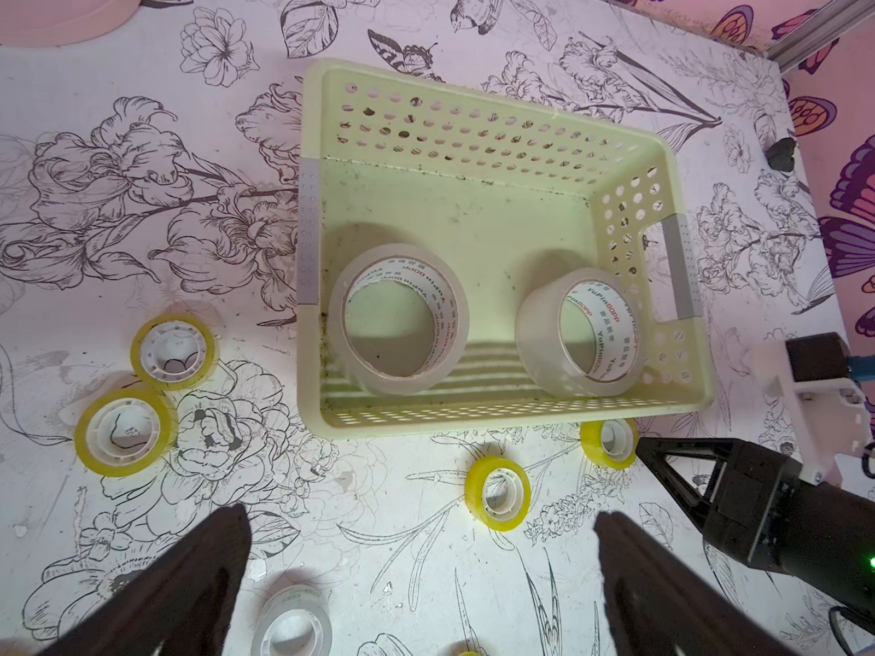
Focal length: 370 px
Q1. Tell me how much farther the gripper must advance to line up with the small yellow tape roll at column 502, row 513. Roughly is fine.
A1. 0.13 metres

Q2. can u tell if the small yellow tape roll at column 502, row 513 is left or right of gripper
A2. right

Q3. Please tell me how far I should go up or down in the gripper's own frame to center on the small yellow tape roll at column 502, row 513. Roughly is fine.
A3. down by 0.16 metres

